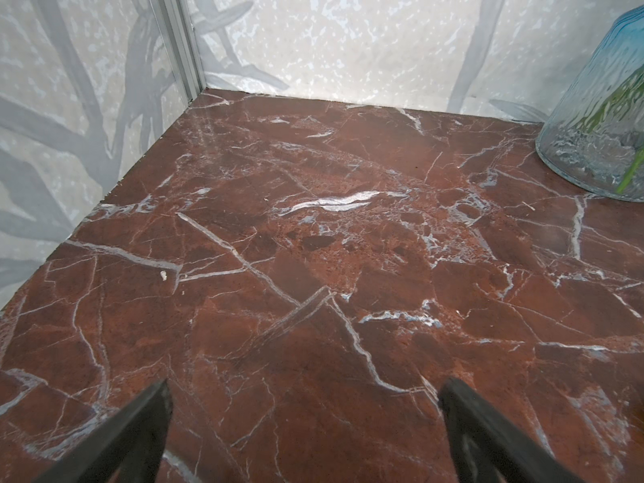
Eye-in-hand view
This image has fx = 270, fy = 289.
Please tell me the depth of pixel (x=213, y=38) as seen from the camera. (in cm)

Around 37.3 centimetres

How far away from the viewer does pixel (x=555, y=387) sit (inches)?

Around 6.7 inches

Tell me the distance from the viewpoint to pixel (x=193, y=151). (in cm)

Around 29.4 centimetres

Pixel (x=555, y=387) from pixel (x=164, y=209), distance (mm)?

Around 311 millimetres

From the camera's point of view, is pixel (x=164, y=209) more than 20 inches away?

No

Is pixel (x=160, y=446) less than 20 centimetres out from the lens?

Yes

